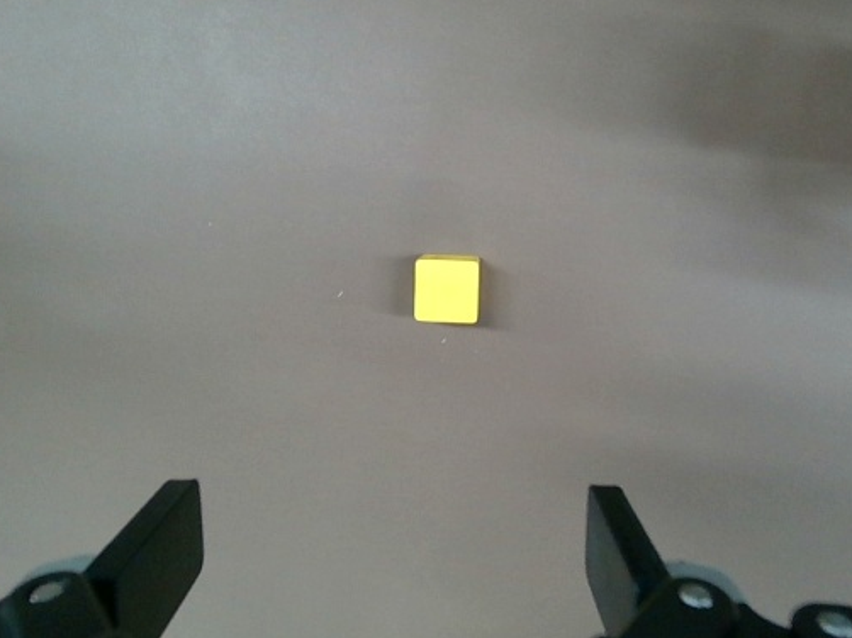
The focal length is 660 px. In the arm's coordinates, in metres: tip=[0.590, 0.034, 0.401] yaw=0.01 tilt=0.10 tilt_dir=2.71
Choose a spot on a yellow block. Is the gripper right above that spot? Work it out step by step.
Yellow block: pixel (448, 277)
Where the gripper would land: (466, 303)
Error right in the image ≈ -0.014 m
Error up in the image ≈ 0.021 m
Image right, in the arm's axes = (cos(yaw), sin(yaw)) = (cos(0.01), sin(0.01)) = (1.000, 0.010)
Image up, in the arm's axes = (-sin(yaw), cos(yaw)) = (-0.010, 1.000)
Move = error right × image right + error up × image up = -0.014 × (1.000, 0.010) + 0.021 × (-0.010, 1.000) = (-0.014, 0.021) m
Target = tip + move = (0.590, 0.034) + (-0.014, 0.021) = (0.576, 0.055) m
Length of the move = √((-0.014)² + 0.021²) = 0.025 m
Lined up (within 0.02 m)? 0.025 ≥ 0.02, so no
